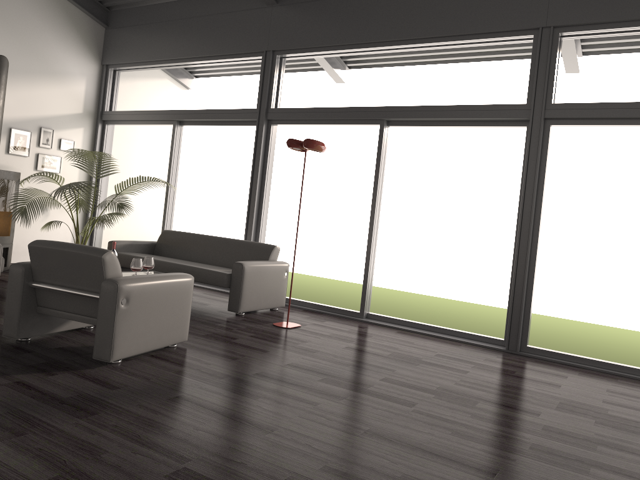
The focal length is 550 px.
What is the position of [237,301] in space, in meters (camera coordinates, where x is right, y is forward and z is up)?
(-0.82, 5.54, -0.83)

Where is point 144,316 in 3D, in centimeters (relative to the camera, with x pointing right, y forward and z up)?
(-116, 365, -65)

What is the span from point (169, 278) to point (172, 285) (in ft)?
0.17

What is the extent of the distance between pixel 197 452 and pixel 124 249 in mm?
4707

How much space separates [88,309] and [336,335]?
228 centimetres

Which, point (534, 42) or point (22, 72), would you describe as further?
point (22, 72)

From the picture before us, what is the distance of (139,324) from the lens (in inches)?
142

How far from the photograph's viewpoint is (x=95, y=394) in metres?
2.93

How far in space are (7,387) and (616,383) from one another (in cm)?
431

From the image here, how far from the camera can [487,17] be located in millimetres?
5476

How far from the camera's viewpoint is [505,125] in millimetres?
5482

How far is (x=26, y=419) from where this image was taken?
252 cm

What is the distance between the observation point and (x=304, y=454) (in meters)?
2.47

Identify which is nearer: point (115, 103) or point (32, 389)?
point (32, 389)

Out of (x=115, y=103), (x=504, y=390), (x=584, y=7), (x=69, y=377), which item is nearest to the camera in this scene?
(x=69, y=377)

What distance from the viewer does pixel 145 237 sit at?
9606 millimetres

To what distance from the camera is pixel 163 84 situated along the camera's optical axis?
9.64m

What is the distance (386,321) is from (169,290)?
2851 mm

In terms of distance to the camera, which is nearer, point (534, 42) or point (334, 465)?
point (334, 465)

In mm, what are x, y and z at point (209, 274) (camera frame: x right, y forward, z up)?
(-1136, 5671, -575)

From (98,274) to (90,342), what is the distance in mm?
717

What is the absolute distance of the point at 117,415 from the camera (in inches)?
105

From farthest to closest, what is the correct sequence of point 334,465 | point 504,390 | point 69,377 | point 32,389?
1. point 504,390
2. point 69,377
3. point 32,389
4. point 334,465
